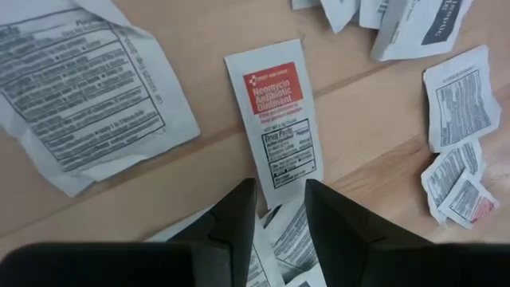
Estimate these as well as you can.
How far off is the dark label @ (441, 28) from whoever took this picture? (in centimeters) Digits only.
10.2
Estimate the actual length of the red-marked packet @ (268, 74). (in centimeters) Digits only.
5.8
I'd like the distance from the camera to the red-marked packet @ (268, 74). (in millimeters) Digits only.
87
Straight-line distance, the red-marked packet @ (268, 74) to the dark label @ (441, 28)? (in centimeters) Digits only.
7.5
